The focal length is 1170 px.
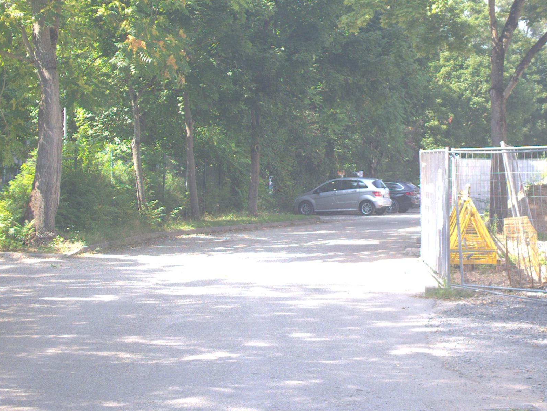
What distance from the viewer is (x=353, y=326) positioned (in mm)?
12856

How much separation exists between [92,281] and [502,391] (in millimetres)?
9608

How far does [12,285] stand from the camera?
1713cm

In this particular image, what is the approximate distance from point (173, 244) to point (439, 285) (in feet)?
30.8

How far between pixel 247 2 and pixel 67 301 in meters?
13.2

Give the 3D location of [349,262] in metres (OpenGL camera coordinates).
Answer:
(1.39, -1.04, -21.49)

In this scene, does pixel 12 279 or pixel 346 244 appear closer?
pixel 12 279

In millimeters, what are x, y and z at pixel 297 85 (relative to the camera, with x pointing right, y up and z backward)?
(740, 3633, -35710)

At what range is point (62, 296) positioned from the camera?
50.8 feet

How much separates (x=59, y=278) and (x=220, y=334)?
21.8 feet

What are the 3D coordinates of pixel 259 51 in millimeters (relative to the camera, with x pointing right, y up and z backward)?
(-329, 3639, -27840)

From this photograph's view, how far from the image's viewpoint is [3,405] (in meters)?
8.20

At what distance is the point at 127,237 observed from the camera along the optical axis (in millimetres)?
25551

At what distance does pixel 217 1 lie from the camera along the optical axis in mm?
25095

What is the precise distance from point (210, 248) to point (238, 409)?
53.7ft

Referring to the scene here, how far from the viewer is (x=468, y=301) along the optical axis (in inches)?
604

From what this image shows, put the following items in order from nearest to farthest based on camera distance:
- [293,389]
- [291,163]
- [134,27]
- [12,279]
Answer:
[293,389] < [12,279] < [134,27] < [291,163]

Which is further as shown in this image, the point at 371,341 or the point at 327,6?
the point at 327,6

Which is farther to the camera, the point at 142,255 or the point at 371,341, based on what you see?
the point at 142,255

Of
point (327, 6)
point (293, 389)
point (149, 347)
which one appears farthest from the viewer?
point (327, 6)

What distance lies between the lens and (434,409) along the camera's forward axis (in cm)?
850

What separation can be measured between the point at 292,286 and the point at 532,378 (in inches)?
297

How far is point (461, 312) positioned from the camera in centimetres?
1418
